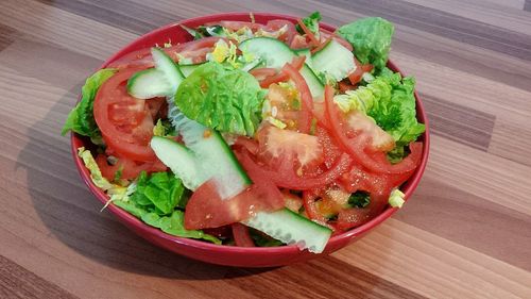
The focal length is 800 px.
How far is the bowl rim from where the picture was taken? -> 50.9 centimetres
Depth of the red bowl from the viewer? -> 51.0 centimetres
Work out how far the red bowl at (218, 249) is from the cucumber slice at (212, 155). -> 6.4 centimetres
The lettuce leaf at (161, 204) from the bowl rim at (233, 248), distance? -> 5.8 centimetres
For this image, determine the depth of the lettuce leaf at (161, 204). -> 52.9 centimetres
The salad is how far from the camera? -> 54.7 centimetres
